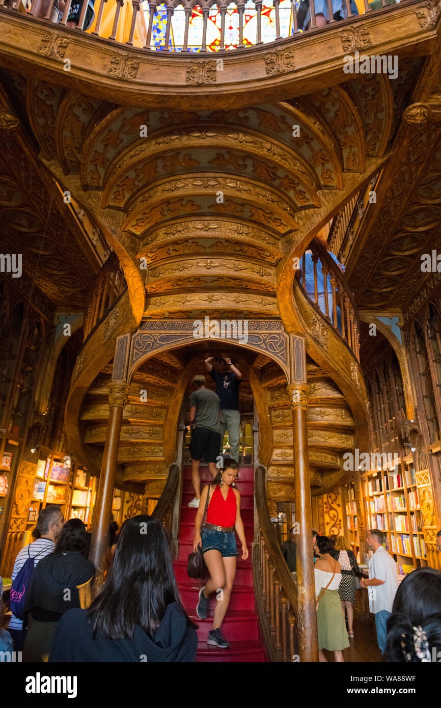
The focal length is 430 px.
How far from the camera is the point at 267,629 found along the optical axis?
353 cm

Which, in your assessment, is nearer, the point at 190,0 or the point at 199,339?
the point at 190,0

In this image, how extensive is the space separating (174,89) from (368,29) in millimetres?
1401

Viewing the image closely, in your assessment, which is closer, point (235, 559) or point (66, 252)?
point (235, 559)

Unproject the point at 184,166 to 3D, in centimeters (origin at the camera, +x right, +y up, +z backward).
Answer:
(-30, 158, -366)

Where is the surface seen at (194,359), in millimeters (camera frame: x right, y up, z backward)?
(-340, -76, -5613)

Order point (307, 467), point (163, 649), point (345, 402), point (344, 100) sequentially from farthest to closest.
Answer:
1. point (345, 402)
2. point (307, 467)
3. point (344, 100)
4. point (163, 649)

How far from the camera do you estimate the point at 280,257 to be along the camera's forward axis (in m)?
4.02

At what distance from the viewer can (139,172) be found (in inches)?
143

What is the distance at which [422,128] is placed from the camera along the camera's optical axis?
149 inches

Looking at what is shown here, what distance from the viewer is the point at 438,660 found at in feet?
3.73

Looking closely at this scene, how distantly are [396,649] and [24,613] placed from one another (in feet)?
6.04

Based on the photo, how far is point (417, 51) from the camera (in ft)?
9.68

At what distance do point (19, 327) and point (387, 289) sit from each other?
19.1 ft

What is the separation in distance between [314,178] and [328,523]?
8.80 meters

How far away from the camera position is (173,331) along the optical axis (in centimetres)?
461

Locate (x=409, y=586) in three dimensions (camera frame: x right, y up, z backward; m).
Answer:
(0.57, -0.71, -1.32)

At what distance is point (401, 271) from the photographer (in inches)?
248

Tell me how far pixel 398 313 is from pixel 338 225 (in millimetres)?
1774

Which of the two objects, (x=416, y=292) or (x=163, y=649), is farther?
(x=416, y=292)

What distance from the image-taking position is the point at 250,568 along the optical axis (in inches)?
170

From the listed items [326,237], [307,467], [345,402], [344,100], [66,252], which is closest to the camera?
[344,100]

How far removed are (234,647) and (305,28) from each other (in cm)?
493
